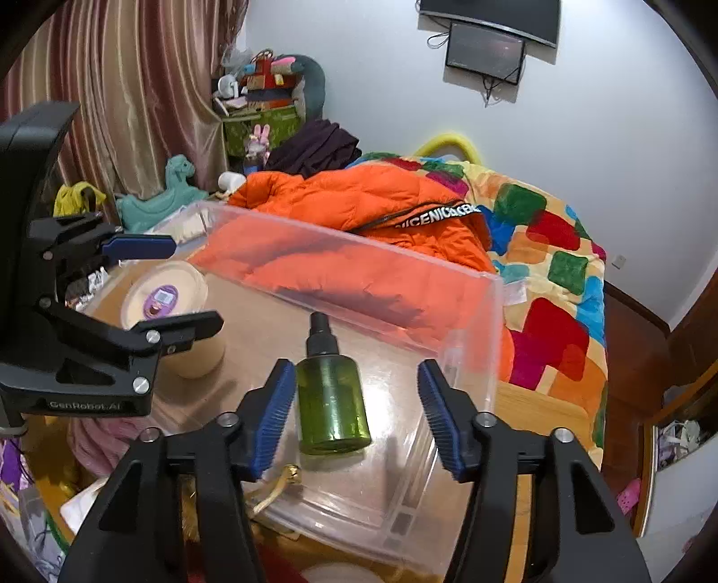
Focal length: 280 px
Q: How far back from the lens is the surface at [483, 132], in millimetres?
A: 1223
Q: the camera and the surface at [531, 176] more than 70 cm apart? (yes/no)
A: Yes.
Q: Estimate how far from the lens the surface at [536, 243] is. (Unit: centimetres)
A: 56
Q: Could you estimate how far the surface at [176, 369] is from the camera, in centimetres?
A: 17
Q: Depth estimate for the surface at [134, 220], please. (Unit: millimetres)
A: 1231
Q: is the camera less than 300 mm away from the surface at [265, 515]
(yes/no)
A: Yes.
